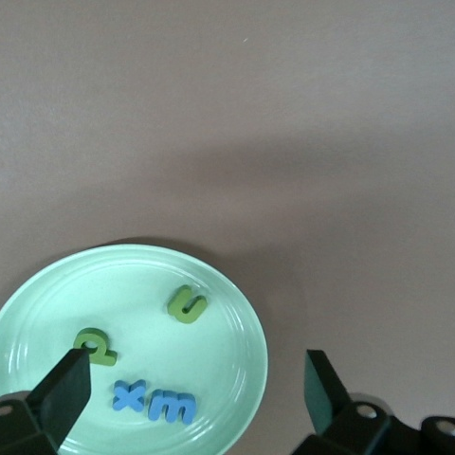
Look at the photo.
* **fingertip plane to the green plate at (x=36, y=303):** 0.094 m
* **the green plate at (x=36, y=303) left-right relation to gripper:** left
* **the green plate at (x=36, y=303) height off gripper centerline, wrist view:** up: 0.003 m
